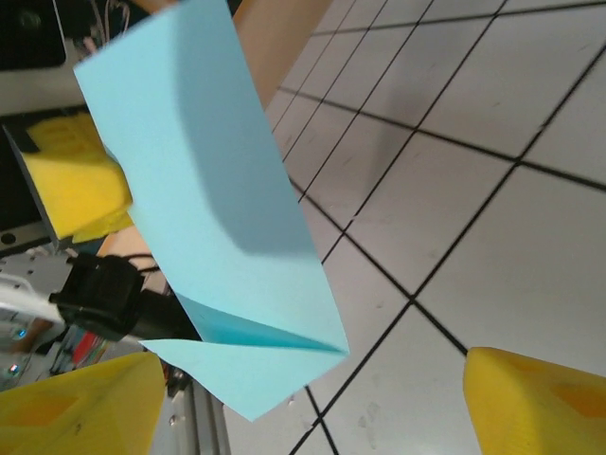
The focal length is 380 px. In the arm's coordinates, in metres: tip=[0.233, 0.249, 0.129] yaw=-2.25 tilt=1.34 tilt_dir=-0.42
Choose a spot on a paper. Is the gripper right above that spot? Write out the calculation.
Paper: at (169, 92)
Where the gripper would land: (529, 451)
Offset right in the picture ≈ 0.013 m (as if seen from straight overhead; perspective puts the point's pixel left of the landing spot)
Offset up in the picture ≈ 0.051 m
Picture right, in the arm's axes = (cos(yaw), sin(yaw)) = (cos(-2.25), sin(-2.25)) = (-0.628, -0.778)
Picture up, in the arm's axes = (-sin(yaw), cos(yaw)) = (0.778, -0.628)
Move = offset right × picture right + offset up × picture up = 0.013 × (-0.628, -0.778) + 0.051 × (0.778, -0.628) = (0.032, -0.042) m
New position = tip + move = (0.233, 0.249) + (0.032, -0.042) = (0.265, 0.207) m
Distance to move = √(0.032² + (-0.042)²) = 0.053 m
Lined up (within 0.02 m)? 0.053 ≥ 0.02, so no
